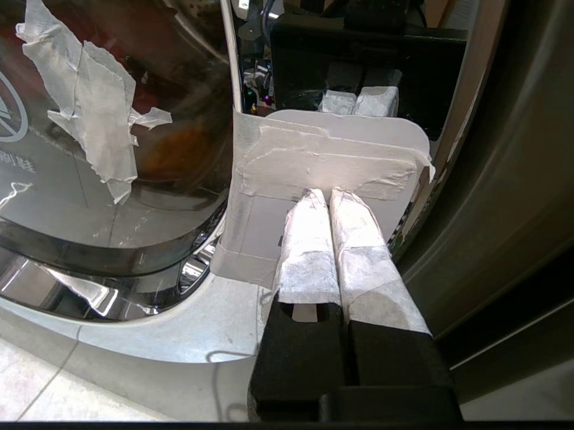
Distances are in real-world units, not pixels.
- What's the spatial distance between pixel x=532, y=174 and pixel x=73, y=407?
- roughly 678 mm
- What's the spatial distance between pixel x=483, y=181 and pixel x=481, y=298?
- roughly 100 mm
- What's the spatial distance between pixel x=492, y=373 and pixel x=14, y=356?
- roughly 680 mm
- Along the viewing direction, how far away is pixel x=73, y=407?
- roughly 586 mm
